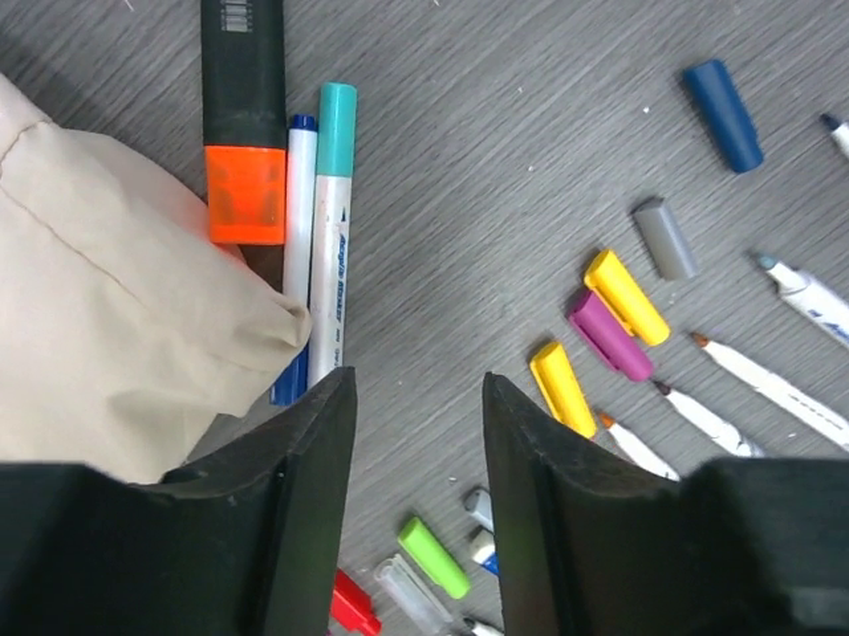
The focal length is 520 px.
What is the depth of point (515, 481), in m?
0.107
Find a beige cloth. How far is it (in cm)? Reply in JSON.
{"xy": [139, 331], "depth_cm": 15.1}
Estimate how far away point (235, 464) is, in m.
0.078
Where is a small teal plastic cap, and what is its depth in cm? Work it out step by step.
Pixel: (337, 115)
Opposite edges: (334, 175), (339, 83)
Size in pixels = √((339 − 334)² + (175 − 83)²) = 92 px
Actual size ≈ 2.9 cm
Depth = focal length × actual size / size in pixels = 520 × 2.9 / 92 = 16.4 cm
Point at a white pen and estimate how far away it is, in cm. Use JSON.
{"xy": [803, 292], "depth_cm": 19.6}
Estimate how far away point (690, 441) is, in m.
0.222
